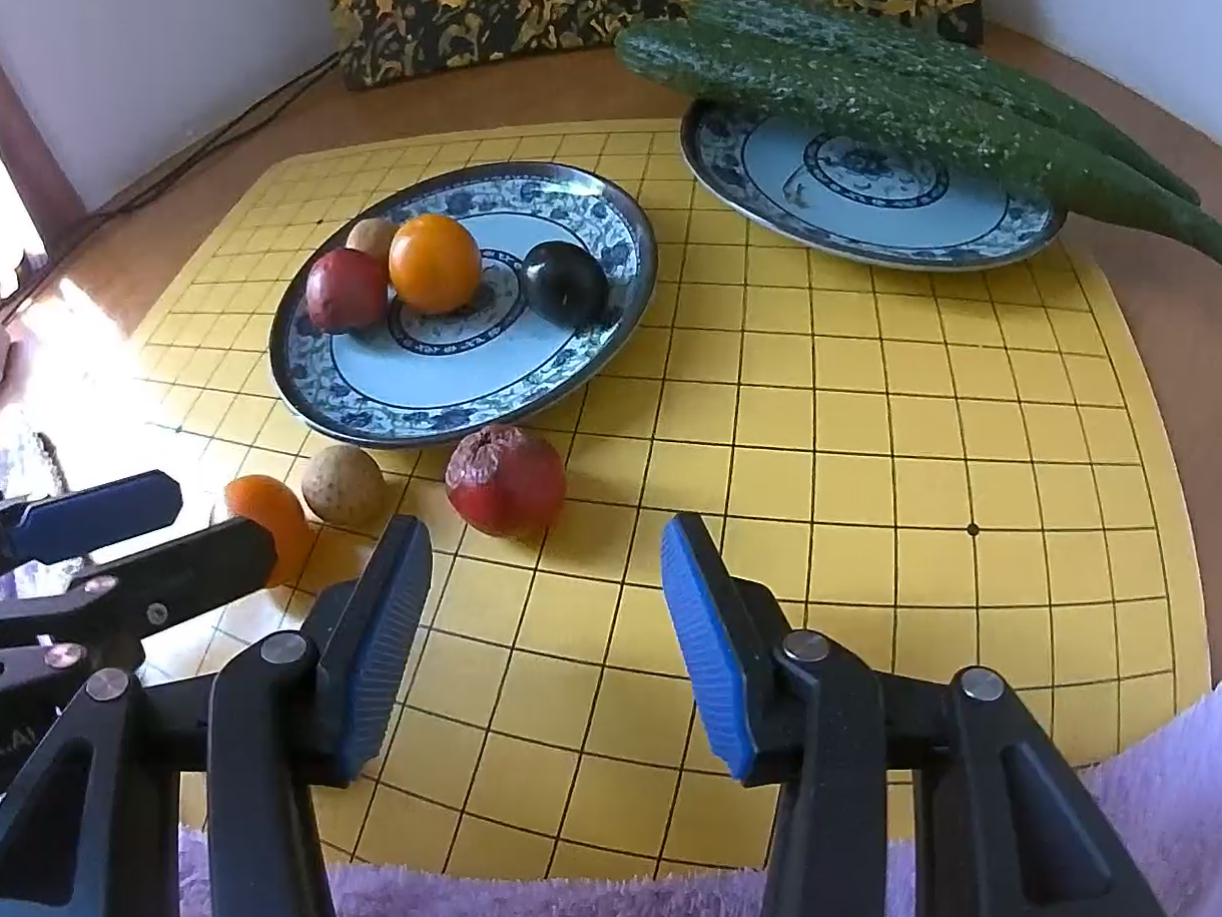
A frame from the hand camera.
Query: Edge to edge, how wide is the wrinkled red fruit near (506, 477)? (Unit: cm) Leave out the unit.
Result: 3.0
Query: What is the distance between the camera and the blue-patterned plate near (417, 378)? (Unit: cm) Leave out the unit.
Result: 20.6
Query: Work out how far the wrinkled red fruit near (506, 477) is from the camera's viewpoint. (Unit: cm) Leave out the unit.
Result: 14.6
